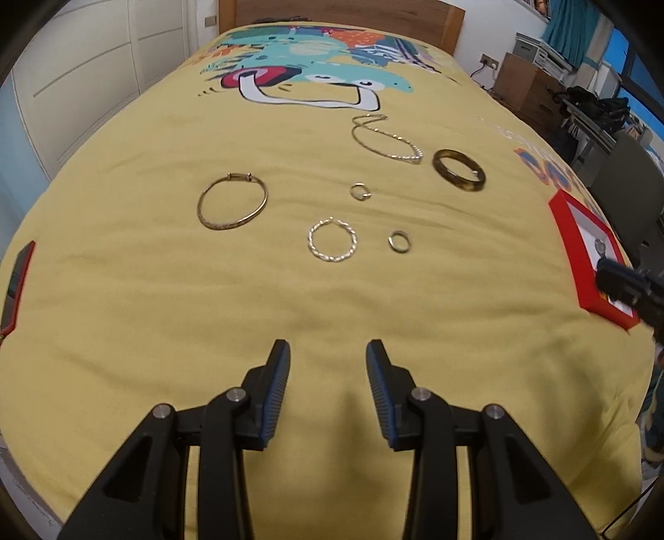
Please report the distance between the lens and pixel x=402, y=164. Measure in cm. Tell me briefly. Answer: About 26.8 cm from the camera.
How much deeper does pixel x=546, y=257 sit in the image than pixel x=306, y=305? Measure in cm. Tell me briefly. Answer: It's 4.8 cm deeper.
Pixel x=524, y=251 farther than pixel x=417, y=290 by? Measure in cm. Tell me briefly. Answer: I'd say 3.3 cm.
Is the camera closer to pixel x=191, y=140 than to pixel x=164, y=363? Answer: no
